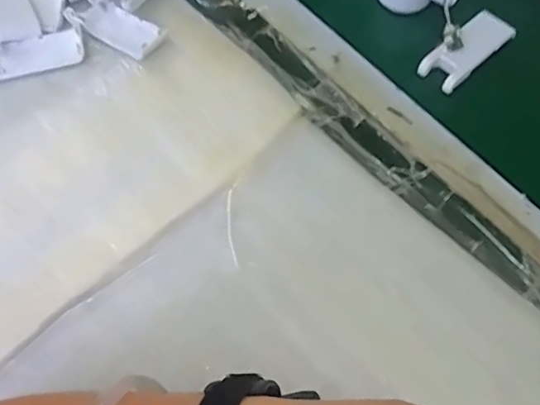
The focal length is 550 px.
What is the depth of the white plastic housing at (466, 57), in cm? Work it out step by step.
Edges: (422, 77), (492, 14)
True size: about 8.9 cm
Size in pixels = sqrt((492 - 422)^2 + (77 - 14)^2) = 94 px
Distance from the camera = focal length * true size / size in pixels = 550 * 8.9 / 94 = 52.1 cm
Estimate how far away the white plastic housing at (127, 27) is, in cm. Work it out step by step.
Edges: (82, 12), (155, 49)
True size: about 7.5 cm
Size in pixels = sqrt((155 - 82)^2 + (49 - 12)^2) = 82 px
Distance from the camera = focal length * true size / size in pixels = 550 * 7.5 / 82 = 50.3 cm
